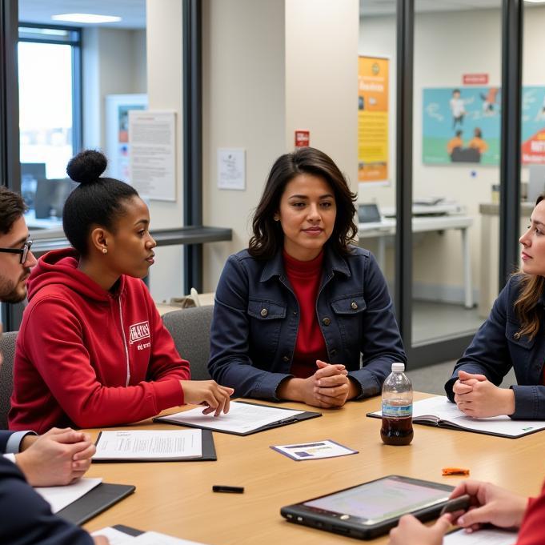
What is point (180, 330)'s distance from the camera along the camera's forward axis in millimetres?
3411

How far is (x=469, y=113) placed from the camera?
740 centimetres

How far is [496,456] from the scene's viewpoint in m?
2.40

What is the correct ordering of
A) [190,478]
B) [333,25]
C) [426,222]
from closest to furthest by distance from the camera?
[190,478]
[333,25]
[426,222]

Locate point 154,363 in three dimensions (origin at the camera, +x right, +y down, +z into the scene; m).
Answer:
(-0.32, 0.25, 3.03)

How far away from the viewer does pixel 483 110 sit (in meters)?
7.50

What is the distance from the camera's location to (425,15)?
6842 millimetres

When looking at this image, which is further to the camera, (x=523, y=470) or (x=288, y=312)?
(x=288, y=312)

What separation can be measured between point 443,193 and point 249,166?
1.87 m

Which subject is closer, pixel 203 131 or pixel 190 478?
pixel 190 478

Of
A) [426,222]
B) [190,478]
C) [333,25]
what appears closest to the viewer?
[190,478]

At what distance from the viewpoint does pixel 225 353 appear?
3.20m

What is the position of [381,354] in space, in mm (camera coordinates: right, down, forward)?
(324, 245, 3288)

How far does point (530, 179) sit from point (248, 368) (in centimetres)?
519

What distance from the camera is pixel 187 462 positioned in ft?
7.67

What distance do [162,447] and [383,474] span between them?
50 centimetres

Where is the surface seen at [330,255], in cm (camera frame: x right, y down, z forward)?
(17, -5, 332)

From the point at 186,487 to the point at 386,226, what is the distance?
4.82 meters

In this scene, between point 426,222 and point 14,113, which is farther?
point 426,222

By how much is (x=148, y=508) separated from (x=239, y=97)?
412 cm

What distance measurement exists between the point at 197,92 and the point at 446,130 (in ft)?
6.43

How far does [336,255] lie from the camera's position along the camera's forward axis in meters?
3.33

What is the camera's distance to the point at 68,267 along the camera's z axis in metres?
2.82
